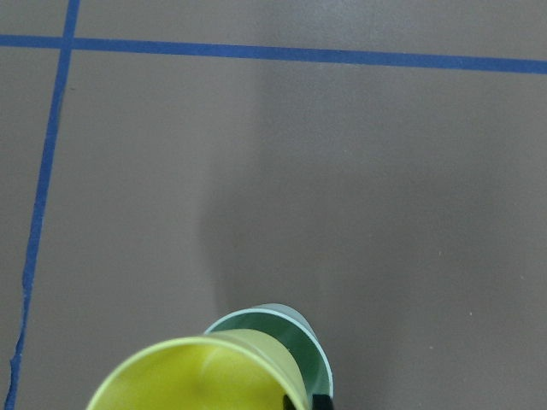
distance camera the spot at pixel (x=6, y=269)
Answer in a sentence.
Its depth is about 0.313 meters.

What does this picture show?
A close-up view of a yellow cup overlapping a pale green cup on a plain grey surface, with lines of blue tape crossing in a corner.

What distance is the spot at pixel (x=248, y=115) from the camera at? Tell me briefly.
Depth: 0.304 meters.

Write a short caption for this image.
Two cups near the edge of a grey surface marked with blue tape.

Which one's nearer, the spot at pixel (x=460, y=22) or the yellow cup @ (x=197, y=376)? Answer in a sentence.
The yellow cup @ (x=197, y=376) is nearer.

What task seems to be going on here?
The gripper seems to be placing one cup into another or lifting it out.

